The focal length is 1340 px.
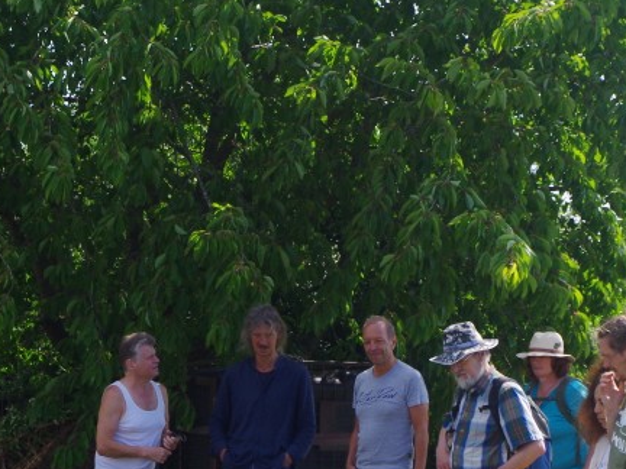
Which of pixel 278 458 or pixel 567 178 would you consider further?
pixel 567 178

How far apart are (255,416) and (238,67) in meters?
2.36

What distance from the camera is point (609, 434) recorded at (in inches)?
260

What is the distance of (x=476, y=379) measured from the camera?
7303 millimetres

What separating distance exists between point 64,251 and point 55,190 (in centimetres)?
142

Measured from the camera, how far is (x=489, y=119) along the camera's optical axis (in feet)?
31.7

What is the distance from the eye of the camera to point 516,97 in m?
9.20

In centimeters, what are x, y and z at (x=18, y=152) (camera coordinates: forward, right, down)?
(917, -203, -57)

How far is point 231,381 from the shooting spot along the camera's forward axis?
832cm

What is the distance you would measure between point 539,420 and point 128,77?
350cm

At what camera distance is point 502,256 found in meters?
8.30

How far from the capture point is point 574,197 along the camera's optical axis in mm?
10639

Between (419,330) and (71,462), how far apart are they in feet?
8.77

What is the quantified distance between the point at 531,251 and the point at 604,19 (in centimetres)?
185

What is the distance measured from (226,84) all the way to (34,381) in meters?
3.48

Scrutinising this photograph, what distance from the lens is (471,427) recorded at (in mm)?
7167

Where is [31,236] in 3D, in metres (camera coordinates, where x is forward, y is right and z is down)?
(9.66, -2.05, 0.01)

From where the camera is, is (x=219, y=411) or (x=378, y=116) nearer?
(x=219, y=411)

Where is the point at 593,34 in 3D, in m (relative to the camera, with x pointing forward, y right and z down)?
(9.31, 1.84, -1.32)

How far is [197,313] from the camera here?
32.3 feet

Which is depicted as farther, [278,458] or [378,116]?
[378,116]
